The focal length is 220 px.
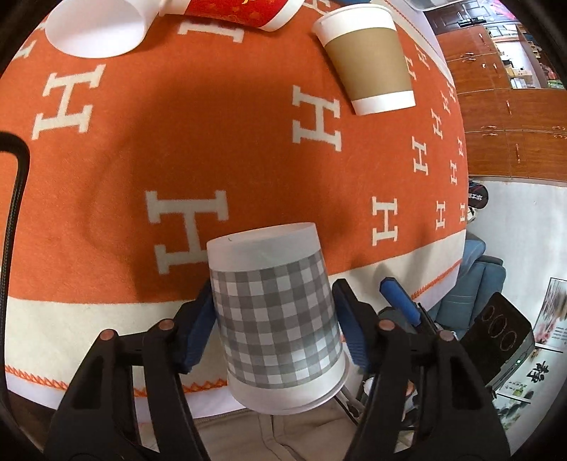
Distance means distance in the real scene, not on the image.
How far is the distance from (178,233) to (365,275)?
0.531 feet

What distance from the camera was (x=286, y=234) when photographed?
8.2 centimetres

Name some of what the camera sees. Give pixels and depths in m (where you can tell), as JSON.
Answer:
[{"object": "grey-and-white checked paper cup", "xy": [278, 319], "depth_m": 0.078}, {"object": "brown-sleeved cup", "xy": [368, 60], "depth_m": 0.110}, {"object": "orange H-pattern tablecloth", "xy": [220, 141], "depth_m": 0.115}, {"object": "white cup", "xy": [95, 28]}]

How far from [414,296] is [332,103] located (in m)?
0.276

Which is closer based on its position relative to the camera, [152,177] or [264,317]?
[264,317]

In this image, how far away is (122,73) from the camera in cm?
7.9

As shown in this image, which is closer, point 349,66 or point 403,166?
point 349,66

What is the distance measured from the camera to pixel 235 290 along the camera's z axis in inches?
3.20

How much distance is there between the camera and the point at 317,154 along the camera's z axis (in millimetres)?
147

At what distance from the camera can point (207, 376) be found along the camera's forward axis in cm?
12.2

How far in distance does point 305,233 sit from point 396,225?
0.540ft

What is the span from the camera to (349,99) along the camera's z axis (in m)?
0.159

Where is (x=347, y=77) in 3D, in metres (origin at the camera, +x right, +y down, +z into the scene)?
(0.052, -0.109, 0.132)

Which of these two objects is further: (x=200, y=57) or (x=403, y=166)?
(x=403, y=166)

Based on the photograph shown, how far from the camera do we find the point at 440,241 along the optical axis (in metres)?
0.288

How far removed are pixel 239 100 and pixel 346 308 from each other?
0.423 feet

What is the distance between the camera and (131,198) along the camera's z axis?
0.310 feet

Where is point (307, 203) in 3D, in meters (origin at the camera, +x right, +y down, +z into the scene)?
(0.020, -0.013, 0.147)
